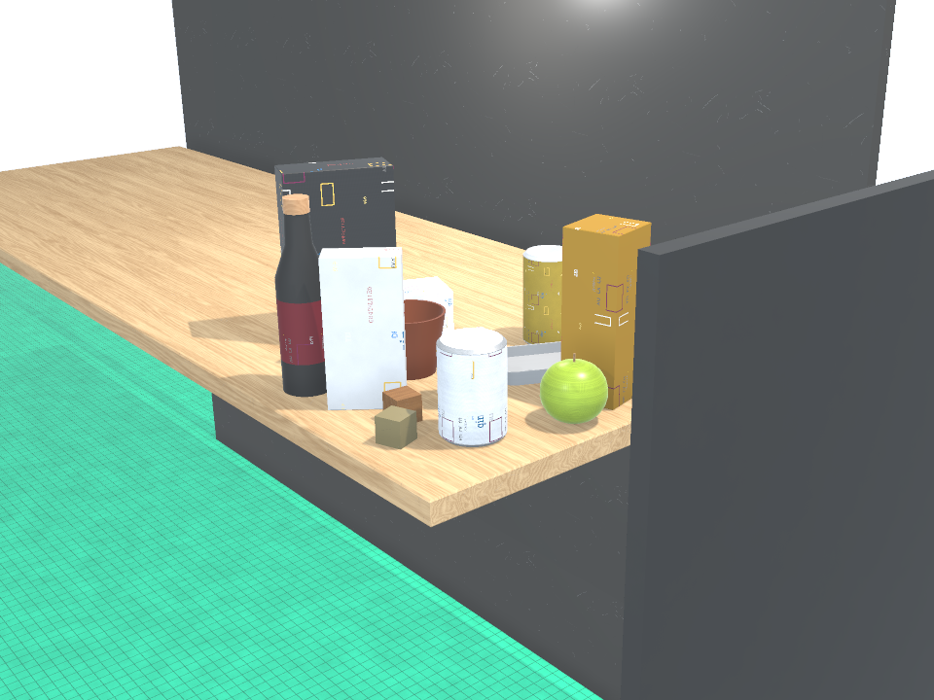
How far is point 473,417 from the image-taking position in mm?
1201

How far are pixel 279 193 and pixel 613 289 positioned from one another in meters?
0.467

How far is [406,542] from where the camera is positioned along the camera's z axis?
8.190 ft

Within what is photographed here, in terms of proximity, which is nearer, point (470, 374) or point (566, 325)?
point (470, 374)

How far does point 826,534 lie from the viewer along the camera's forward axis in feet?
3.409

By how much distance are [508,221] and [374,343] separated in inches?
29.34

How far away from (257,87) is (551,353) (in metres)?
1.339

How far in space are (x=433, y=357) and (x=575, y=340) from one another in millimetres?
188

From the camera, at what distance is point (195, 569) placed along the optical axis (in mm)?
2527

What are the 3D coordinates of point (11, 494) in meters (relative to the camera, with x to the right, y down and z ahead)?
(-1.131, 0.358, 2.869)

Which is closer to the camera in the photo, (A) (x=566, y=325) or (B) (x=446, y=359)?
(B) (x=446, y=359)

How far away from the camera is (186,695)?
6.946 feet

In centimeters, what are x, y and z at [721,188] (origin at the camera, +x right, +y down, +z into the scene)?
(35.3, -22.5, 160.5)

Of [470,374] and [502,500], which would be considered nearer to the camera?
[470,374]

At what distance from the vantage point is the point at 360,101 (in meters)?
2.236

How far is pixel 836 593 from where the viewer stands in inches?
42.57

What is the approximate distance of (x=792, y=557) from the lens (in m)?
1.011
